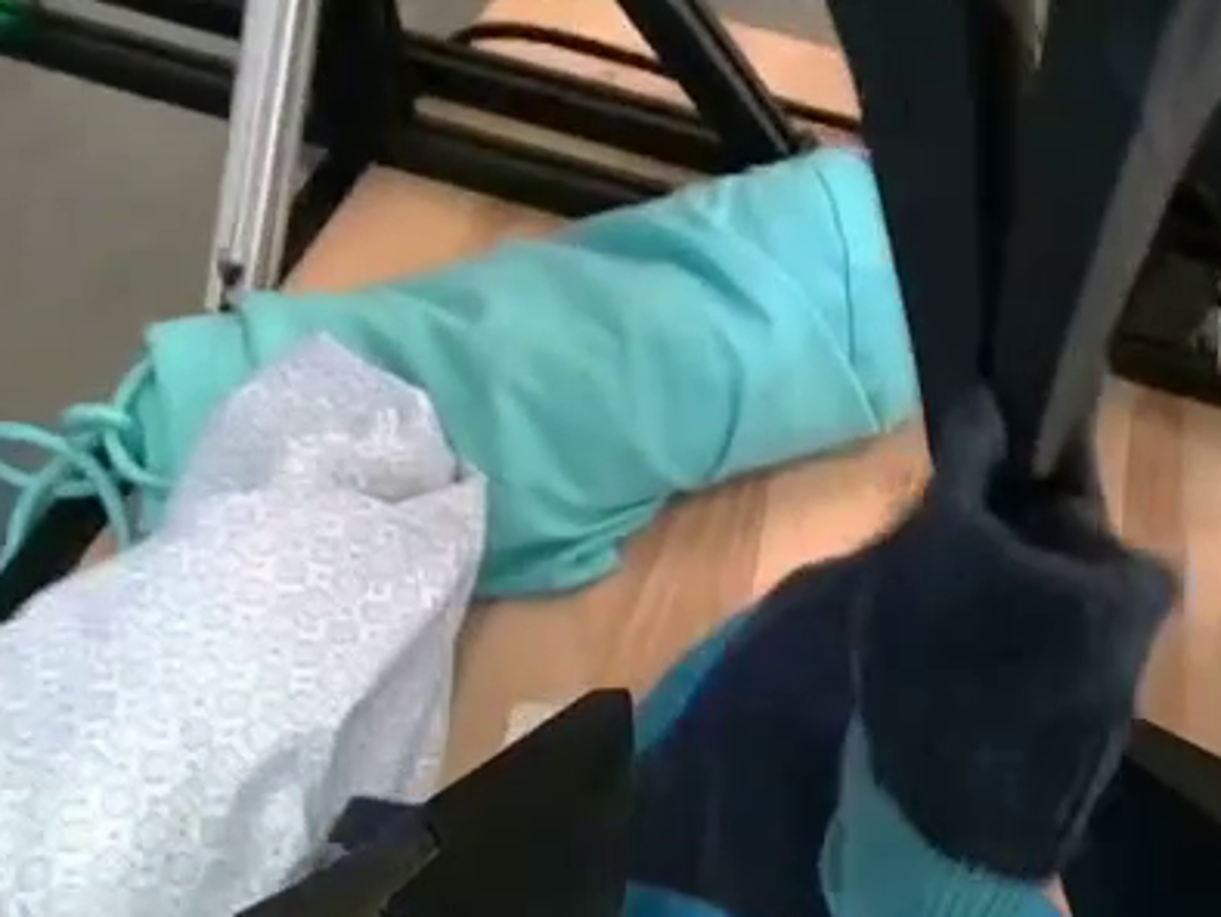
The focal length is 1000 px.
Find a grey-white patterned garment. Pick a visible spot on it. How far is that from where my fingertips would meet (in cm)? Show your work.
Where the fingertips would meet: pixel (836, 733), depth ≈ 10.9 cm
Grey-white patterned garment: pixel (116, 772), depth ≈ 23.4 cm
Ahead = object depth − fingertip depth = 23.4 − 10.9 = 12.5 cm
Right of the fingertips ≈ -15.8 cm
Down from the fingertips ≈ 3.1 cm
Total distance = √(ahead² + right² + down²) = √(12.5² + (-15.8)² + 3.1²) = 20.4 cm
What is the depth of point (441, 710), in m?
0.31
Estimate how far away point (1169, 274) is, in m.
0.41
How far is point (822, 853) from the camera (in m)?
0.11
